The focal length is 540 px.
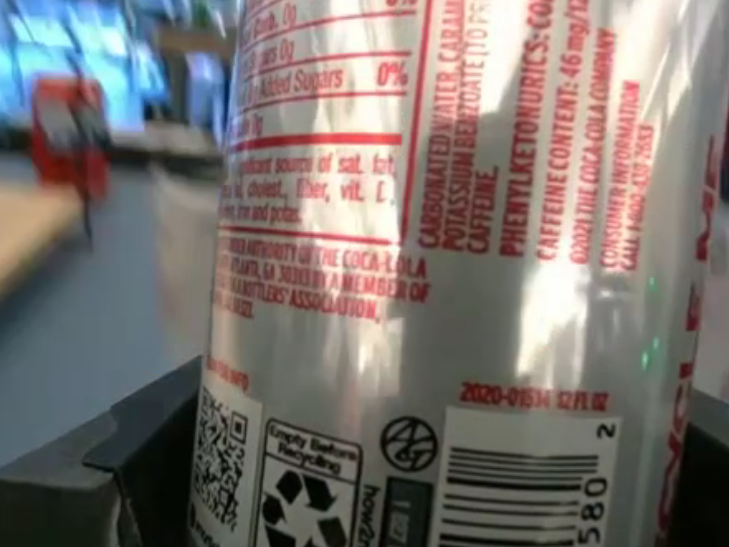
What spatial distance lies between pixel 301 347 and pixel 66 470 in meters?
0.03

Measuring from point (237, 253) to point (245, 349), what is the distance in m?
0.01

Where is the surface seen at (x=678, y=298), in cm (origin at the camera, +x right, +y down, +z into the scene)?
(3.7, 0.3, 6.4)

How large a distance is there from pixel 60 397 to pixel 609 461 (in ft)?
1.13

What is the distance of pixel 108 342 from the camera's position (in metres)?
0.37

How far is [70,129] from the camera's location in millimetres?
500

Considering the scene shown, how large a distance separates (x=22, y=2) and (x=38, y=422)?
103.91 inches

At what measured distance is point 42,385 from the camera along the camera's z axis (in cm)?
32.7

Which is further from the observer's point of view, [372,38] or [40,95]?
[40,95]

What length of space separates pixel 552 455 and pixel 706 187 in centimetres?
3.8

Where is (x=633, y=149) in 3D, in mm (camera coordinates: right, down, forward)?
(31, -14, 61)

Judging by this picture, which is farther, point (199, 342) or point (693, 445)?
point (199, 342)

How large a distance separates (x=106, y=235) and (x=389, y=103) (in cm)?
52.7

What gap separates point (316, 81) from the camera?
6.4 centimetres

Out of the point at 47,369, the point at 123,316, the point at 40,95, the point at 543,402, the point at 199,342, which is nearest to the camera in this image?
the point at 543,402

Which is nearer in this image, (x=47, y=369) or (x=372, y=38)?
(x=372, y=38)

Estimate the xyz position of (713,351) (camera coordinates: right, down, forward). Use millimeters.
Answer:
(216, 48, 333)

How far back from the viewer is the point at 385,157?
0.199 ft

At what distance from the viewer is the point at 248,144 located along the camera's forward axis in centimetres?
7.0

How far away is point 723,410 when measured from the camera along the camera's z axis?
0.07 meters

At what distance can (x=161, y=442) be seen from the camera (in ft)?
0.22

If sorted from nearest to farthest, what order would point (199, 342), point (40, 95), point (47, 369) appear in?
point (199, 342) < point (47, 369) < point (40, 95)

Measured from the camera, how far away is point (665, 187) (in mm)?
63
